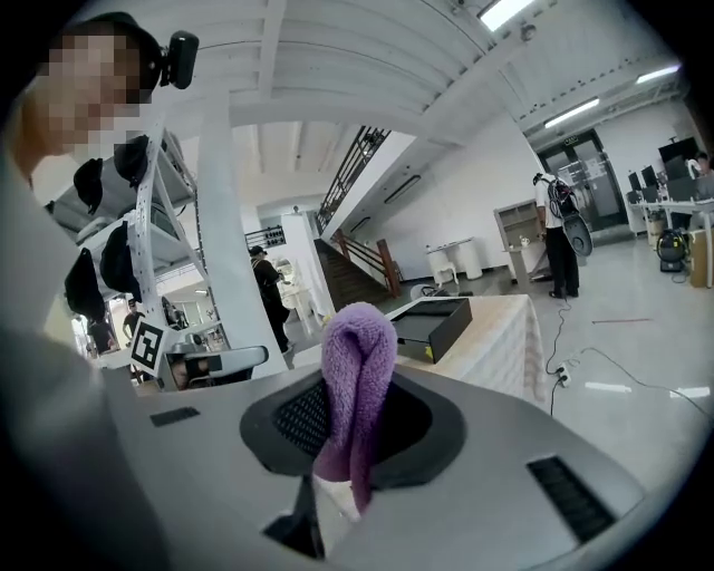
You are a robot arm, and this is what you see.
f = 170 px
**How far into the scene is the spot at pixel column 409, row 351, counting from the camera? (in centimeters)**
42.5

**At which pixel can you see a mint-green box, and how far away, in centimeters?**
can't see any mint-green box

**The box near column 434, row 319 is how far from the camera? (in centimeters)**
48.0

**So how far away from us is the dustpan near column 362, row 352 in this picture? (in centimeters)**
no dustpan visible

